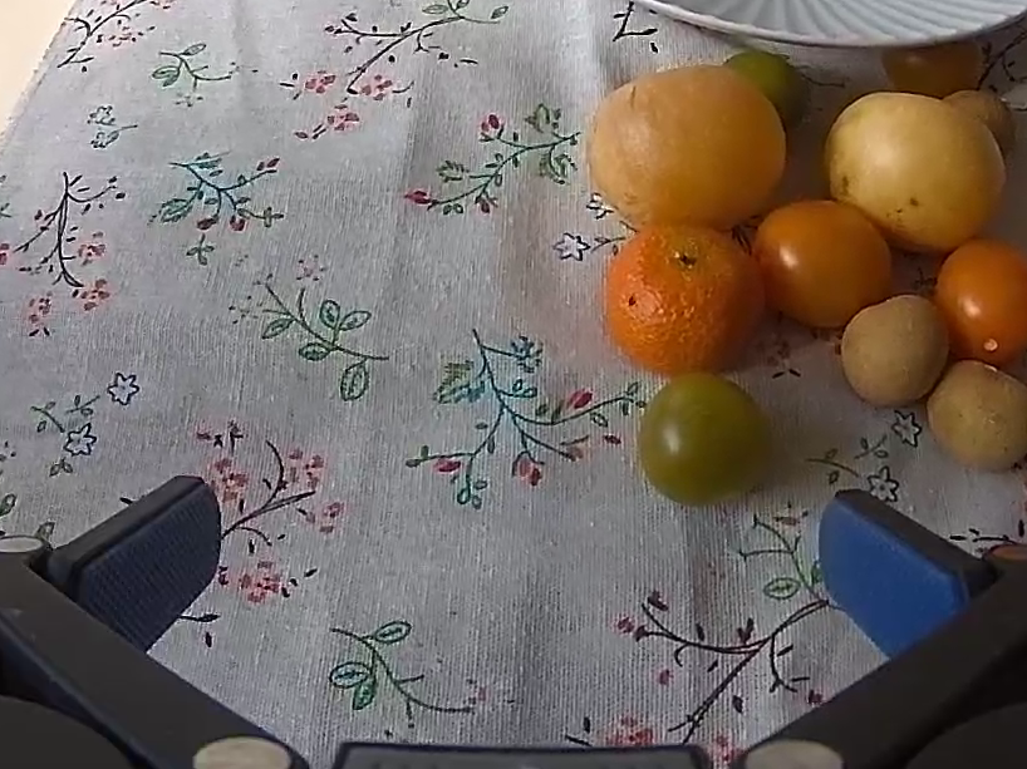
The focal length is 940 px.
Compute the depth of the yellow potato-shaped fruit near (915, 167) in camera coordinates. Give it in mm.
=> 209 mm.
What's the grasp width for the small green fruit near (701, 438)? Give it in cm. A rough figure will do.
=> 3 cm.
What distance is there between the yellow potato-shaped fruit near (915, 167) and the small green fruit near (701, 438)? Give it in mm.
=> 86 mm.
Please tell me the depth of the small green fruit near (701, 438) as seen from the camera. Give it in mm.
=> 187 mm.
